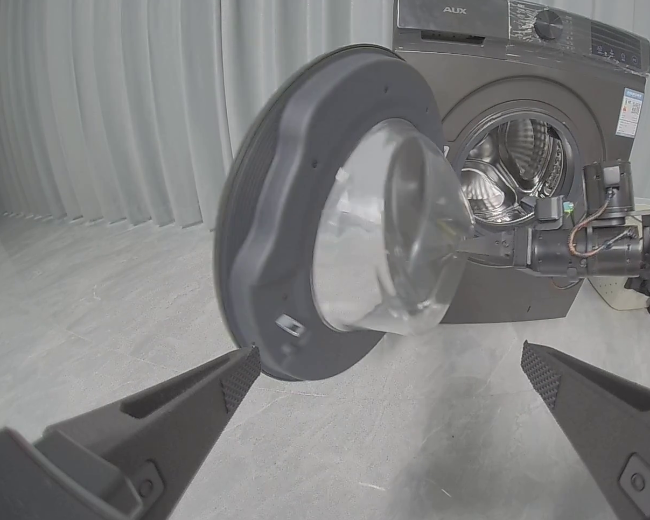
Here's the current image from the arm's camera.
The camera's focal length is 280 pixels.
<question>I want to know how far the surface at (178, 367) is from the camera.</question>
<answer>29.7 inches</answer>
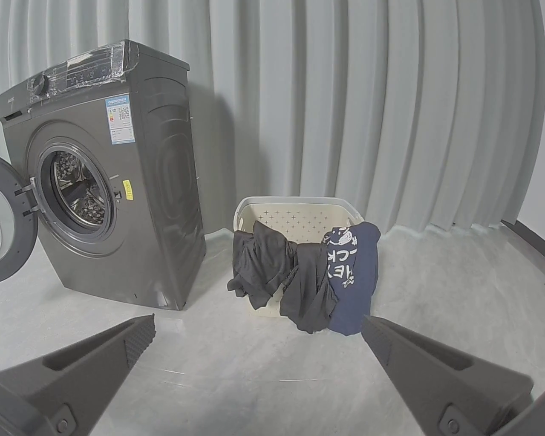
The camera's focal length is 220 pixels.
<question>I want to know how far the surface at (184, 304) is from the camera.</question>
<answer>29.7 inches</answer>
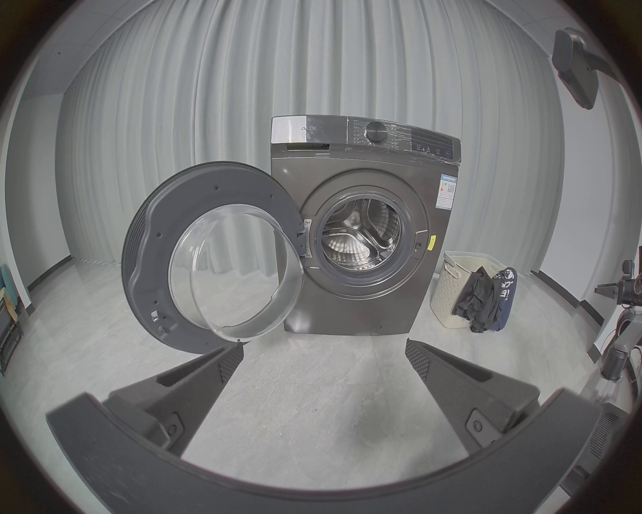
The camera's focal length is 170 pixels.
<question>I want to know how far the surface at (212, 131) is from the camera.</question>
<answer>31.9 inches</answer>
